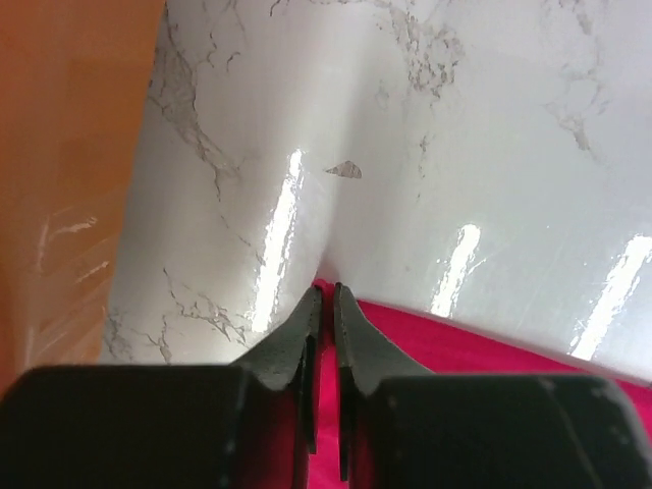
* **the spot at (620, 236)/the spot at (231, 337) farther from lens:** spot at (231, 337)
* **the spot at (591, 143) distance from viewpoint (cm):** 13
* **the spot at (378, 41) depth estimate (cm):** 12
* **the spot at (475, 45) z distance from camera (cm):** 12
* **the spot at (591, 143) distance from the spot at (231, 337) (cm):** 15
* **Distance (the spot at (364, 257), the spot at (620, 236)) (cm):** 9
